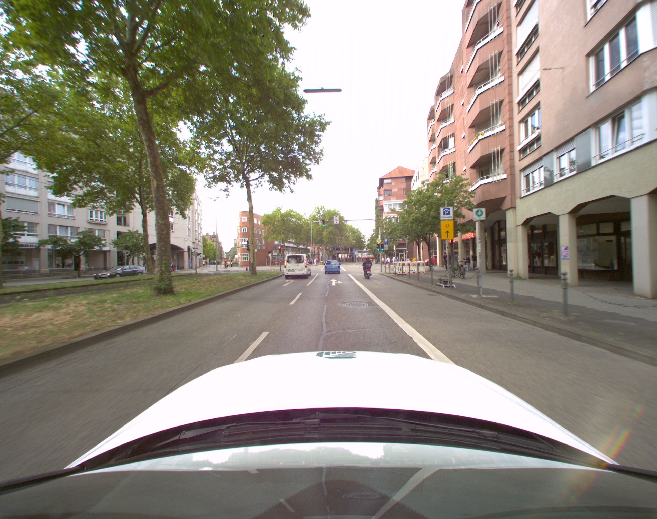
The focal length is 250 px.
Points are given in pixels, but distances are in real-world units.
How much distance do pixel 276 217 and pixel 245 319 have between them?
62805mm

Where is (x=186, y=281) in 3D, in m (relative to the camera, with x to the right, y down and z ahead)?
(-9.16, 1.45, 15.35)

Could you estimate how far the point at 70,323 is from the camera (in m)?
5.45

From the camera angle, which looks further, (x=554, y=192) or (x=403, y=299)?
(x=554, y=192)

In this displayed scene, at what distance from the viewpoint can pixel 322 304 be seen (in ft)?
27.3

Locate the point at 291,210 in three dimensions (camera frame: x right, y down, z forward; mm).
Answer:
(-11886, -13392, 69830)

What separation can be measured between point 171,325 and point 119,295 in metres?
5.30

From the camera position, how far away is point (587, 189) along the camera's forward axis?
948cm

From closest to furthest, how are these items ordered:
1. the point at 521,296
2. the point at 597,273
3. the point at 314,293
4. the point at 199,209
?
the point at 521,296 < the point at 314,293 < the point at 597,273 < the point at 199,209

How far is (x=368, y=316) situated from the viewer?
6.52 m

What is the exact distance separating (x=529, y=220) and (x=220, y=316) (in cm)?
1597

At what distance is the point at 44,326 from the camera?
526cm

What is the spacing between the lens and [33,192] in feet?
94.5

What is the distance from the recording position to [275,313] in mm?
7109

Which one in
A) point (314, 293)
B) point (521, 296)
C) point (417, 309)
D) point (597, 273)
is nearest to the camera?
point (417, 309)

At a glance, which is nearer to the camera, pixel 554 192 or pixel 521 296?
pixel 521 296

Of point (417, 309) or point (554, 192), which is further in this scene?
point (554, 192)

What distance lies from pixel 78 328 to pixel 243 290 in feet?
24.4

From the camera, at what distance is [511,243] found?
48.6 ft

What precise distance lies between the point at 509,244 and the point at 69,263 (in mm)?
50765

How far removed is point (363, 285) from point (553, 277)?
11.0 meters

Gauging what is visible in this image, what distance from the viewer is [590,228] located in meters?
13.4

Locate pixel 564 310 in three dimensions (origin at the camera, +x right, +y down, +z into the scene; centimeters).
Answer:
(580, 130, 616)
